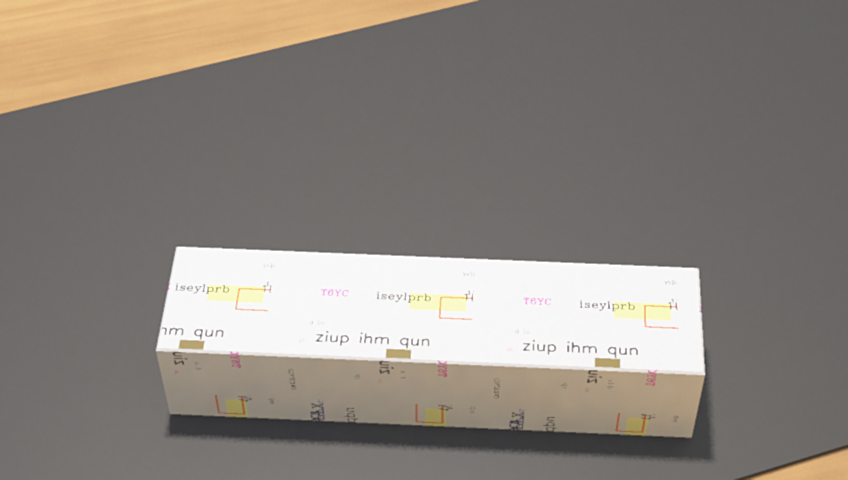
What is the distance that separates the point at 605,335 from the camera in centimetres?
57.4

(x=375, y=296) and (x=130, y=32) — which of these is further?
(x=130, y=32)

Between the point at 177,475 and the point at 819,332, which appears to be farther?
the point at 819,332

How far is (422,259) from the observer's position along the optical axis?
0.596 meters

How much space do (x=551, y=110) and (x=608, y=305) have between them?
13.9 cm

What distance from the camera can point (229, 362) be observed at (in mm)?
575

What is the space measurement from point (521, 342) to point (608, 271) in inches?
1.75

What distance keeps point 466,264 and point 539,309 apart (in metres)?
0.032

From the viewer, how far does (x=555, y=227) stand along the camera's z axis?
0.657 m

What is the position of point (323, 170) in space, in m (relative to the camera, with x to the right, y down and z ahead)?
(-0.041, -0.028, 0.677)

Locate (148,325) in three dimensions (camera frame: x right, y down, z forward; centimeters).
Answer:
(-10.3, 3.2, 62.8)

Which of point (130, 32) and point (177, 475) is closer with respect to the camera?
point (177, 475)

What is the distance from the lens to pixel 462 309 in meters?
0.581

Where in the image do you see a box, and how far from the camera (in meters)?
(433, 341), 0.573 meters

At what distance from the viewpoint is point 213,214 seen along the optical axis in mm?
663

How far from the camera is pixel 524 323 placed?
22.73 inches

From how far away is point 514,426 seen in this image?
59.5 centimetres

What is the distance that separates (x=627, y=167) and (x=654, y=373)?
135 millimetres
